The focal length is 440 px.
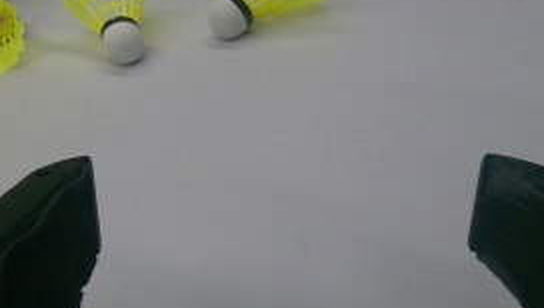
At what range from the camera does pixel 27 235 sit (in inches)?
2.57

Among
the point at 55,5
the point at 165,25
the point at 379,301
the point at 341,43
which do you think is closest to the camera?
the point at 379,301

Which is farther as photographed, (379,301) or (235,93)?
(235,93)

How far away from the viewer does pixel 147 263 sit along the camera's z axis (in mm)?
165

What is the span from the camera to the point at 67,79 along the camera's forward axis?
277mm

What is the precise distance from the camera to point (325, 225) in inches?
6.73

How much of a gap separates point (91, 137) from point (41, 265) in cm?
17.2

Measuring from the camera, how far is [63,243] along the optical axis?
76mm

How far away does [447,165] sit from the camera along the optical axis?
190 millimetres

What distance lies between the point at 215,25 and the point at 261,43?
3.3 cm

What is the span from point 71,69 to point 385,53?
0.205 m

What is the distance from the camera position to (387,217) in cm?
17.2

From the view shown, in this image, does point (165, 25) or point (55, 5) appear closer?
point (165, 25)

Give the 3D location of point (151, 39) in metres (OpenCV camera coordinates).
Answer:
(-0.088, -0.083, 0.308)

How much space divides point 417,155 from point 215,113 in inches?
4.11

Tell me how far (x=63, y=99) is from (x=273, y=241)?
0.171m

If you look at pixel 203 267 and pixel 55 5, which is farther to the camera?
pixel 55 5

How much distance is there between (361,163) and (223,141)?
68 mm

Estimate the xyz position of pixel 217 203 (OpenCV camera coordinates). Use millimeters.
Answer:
(-24, 21, 185)

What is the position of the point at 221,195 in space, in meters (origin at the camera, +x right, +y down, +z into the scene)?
(-0.022, 0.018, 0.188)

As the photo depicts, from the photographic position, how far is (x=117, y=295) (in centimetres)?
15.6

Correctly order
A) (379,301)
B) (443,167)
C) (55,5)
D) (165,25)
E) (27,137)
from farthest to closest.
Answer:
(55,5)
(165,25)
(27,137)
(443,167)
(379,301)

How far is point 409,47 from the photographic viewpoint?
0.265 m
